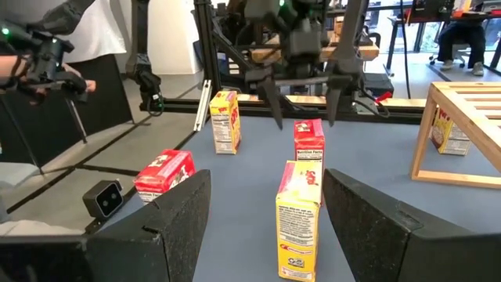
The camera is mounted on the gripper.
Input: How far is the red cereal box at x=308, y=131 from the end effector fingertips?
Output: 26.6 cm
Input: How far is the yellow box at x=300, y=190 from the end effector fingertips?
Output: 15.1 cm
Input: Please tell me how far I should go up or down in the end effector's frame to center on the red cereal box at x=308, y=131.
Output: down by 6.4 cm
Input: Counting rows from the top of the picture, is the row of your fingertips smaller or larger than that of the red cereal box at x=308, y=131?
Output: larger
